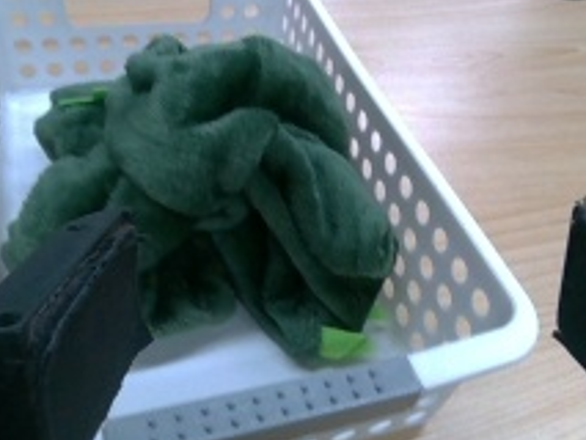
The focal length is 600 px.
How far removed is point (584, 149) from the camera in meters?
0.37

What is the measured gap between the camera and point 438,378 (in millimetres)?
160

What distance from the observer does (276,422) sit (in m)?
0.15

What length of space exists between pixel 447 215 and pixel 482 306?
0.03 metres

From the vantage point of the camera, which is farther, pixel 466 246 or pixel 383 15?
pixel 383 15

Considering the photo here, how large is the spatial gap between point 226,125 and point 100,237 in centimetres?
11.5

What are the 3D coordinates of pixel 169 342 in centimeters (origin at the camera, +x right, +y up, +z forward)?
(-4.9, -4.9, 23.9)

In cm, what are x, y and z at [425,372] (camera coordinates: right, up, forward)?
(3.5, -4.1, 16.0)

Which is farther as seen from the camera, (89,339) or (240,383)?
(240,383)

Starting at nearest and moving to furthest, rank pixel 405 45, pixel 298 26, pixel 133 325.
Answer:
1. pixel 133 325
2. pixel 298 26
3. pixel 405 45

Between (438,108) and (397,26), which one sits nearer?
(438,108)

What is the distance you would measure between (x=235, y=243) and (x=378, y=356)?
0.246ft

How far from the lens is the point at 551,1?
522 mm

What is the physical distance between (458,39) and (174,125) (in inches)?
12.81

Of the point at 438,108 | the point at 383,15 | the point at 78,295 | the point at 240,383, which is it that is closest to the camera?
the point at 78,295

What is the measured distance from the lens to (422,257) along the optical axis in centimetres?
22.7

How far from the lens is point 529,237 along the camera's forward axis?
31.0cm

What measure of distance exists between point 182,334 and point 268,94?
10.1 cm

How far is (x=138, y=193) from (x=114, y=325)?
115mm

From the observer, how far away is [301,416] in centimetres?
14.8

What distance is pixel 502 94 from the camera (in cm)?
40.3

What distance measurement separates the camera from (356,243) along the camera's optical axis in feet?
0.70

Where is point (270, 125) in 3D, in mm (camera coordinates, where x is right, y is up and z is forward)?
(-7, 32, 200)
